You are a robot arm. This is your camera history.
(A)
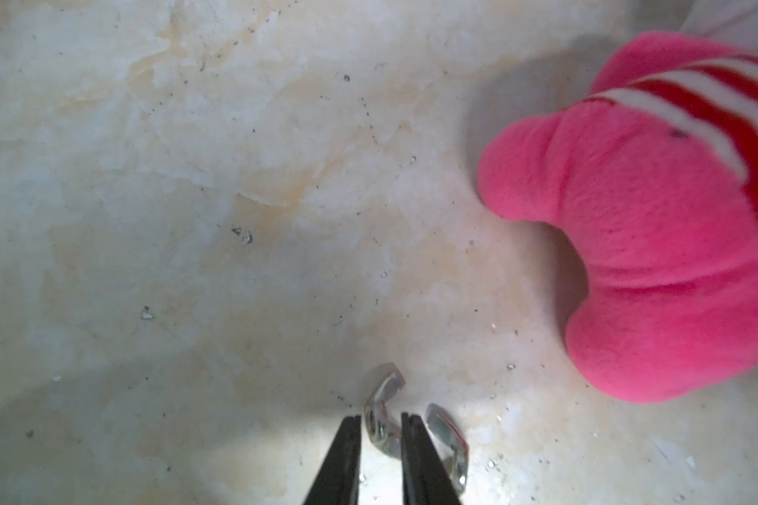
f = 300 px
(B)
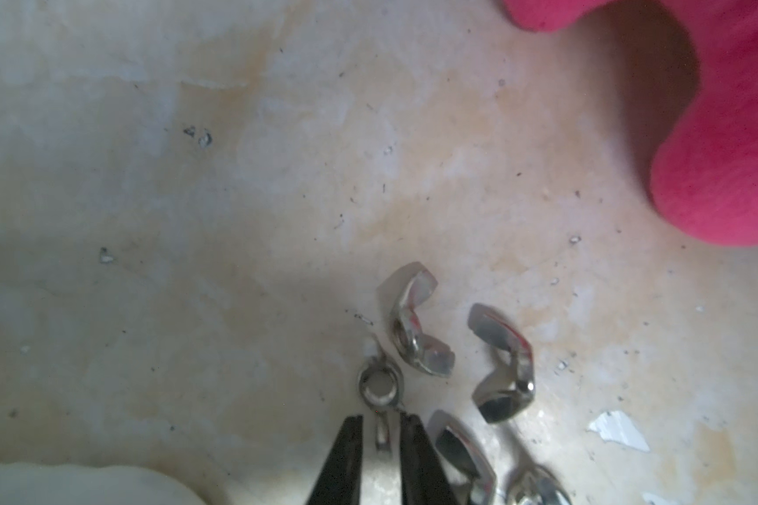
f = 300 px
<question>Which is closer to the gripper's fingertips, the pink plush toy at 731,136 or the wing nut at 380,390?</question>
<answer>wing nut</answer>
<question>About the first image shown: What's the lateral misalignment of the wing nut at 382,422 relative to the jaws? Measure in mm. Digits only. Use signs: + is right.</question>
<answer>-3</answer>
